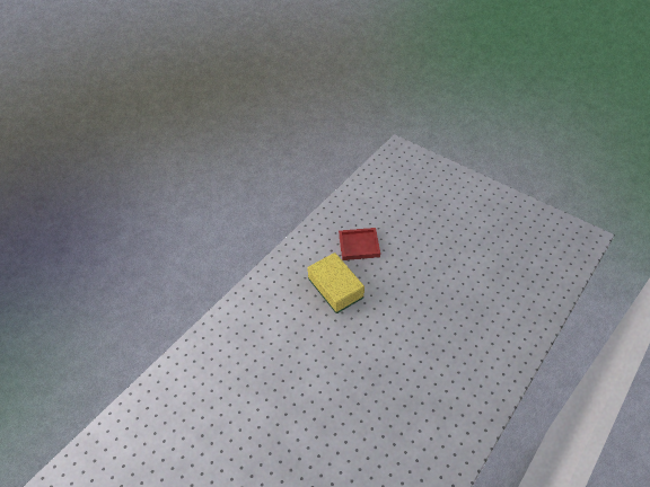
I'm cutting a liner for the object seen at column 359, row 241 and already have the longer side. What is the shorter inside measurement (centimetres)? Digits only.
6.0

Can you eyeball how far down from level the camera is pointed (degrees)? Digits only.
50

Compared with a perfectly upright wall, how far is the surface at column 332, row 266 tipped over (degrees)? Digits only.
90

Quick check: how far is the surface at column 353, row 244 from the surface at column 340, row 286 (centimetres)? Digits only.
14.3

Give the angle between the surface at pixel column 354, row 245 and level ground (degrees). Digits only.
0

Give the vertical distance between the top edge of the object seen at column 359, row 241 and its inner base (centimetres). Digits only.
0.8

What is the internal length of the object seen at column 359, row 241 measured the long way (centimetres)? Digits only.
6.9

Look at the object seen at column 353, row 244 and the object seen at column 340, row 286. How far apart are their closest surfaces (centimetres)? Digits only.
1.7

